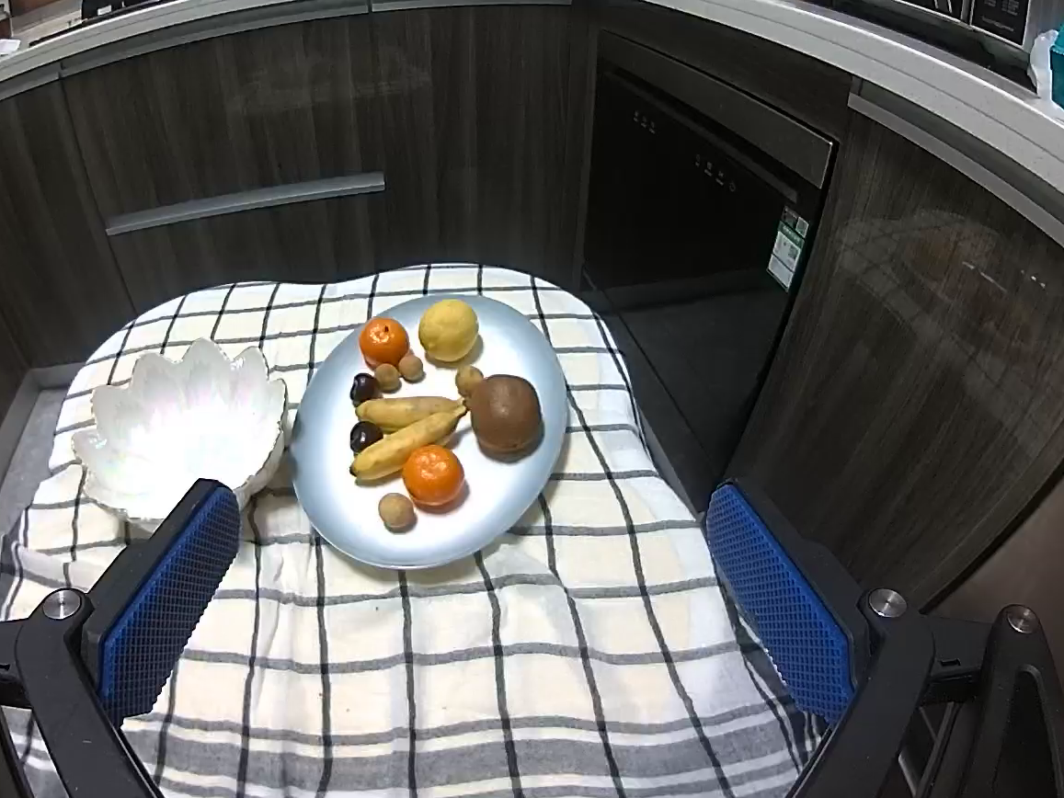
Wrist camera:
1. teleop here, will the lemon fit between the pads at 0.09 m open? Answer yes or no.
yes
2. Give me the depth of the shell-shaped white bowl. Give it in metres.
Approximately 0.49 m.
3. Tell me the distance from the viewpoint to the checked cloth. Give it in metres.
That's 0.29 m.
